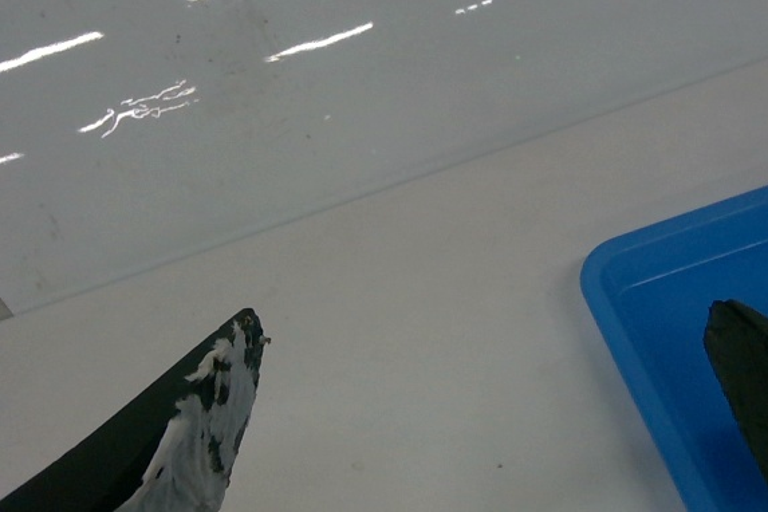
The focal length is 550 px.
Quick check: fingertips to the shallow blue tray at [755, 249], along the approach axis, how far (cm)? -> ~22.4 cm.
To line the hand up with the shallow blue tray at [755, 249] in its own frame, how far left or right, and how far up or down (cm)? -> Right by 20.5 cm; down by 14.4 cm.
